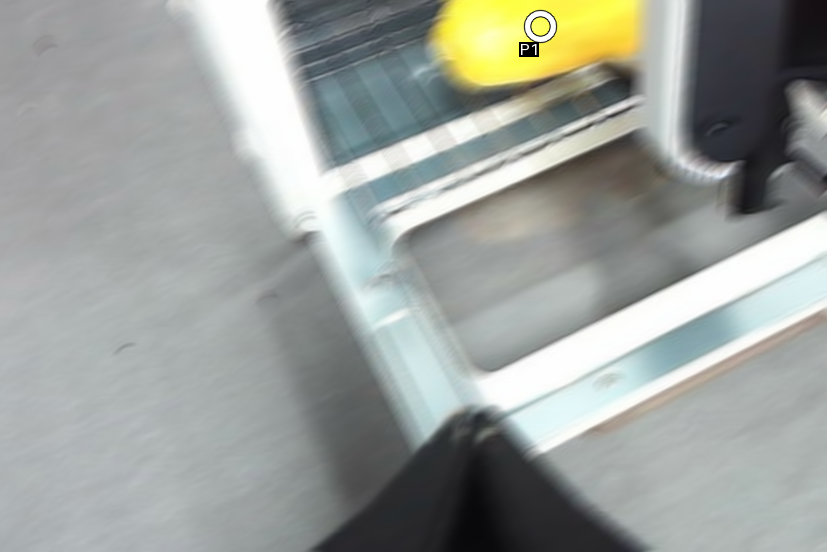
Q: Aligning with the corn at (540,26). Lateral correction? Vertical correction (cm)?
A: right 2.6, up 5.3
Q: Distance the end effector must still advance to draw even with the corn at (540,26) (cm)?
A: 22.9
